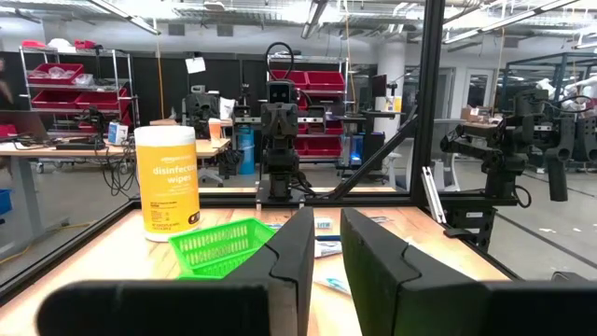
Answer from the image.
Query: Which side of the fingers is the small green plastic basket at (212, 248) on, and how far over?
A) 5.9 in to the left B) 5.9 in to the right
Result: A
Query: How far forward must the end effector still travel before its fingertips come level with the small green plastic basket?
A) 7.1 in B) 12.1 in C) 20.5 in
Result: B
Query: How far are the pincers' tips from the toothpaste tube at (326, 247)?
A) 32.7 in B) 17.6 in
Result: B
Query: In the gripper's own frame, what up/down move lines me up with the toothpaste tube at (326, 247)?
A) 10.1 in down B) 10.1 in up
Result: A
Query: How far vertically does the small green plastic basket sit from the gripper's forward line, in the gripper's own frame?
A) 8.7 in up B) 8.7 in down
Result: B
